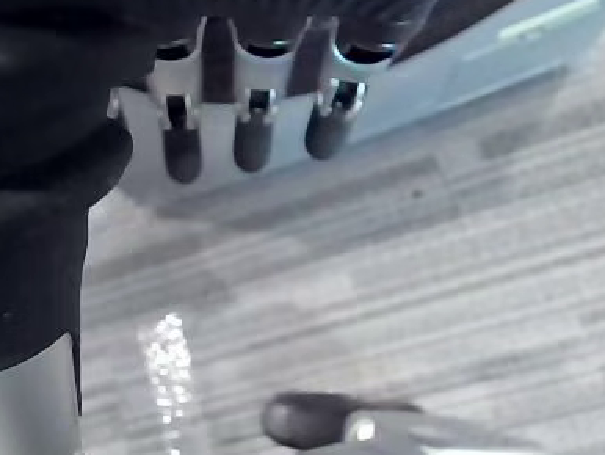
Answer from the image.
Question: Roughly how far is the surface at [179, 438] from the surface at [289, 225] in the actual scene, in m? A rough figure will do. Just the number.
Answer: 0.30

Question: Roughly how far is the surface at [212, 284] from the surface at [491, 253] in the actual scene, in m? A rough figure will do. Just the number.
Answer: 0.34

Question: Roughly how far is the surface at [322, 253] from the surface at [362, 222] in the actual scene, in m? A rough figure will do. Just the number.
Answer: 0.06

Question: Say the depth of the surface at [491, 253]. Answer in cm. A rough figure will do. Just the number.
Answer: 58

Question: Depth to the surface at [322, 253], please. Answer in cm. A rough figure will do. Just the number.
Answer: 60

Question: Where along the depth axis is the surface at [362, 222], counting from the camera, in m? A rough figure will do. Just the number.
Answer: 0.60

